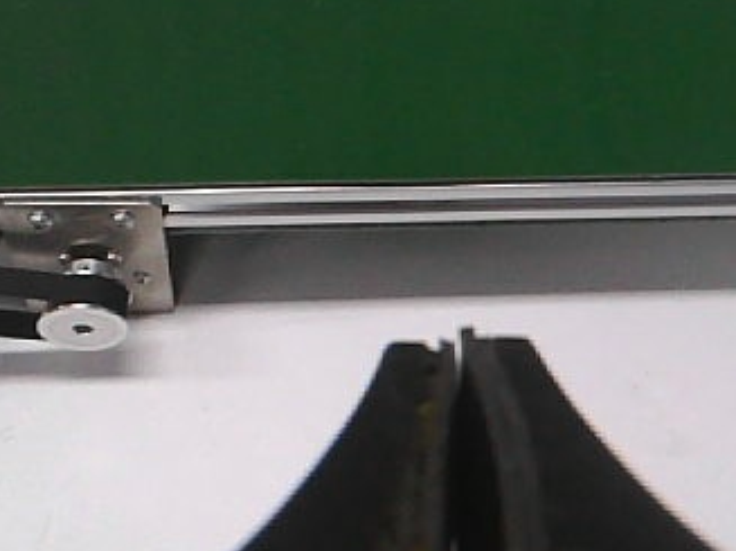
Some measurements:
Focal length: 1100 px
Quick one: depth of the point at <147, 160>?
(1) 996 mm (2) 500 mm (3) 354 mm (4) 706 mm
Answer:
(3) 354 mm
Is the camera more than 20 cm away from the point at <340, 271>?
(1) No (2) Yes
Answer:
(2) Yes
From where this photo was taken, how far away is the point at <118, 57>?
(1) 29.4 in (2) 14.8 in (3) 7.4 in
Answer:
(2) 14.8 in
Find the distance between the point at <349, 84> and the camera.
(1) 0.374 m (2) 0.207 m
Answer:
(1) 0.374 m
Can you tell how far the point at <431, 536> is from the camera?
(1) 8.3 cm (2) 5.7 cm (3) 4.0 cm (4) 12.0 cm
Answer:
(1) 8.3 cm
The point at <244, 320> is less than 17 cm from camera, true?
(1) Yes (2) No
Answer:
(2) No
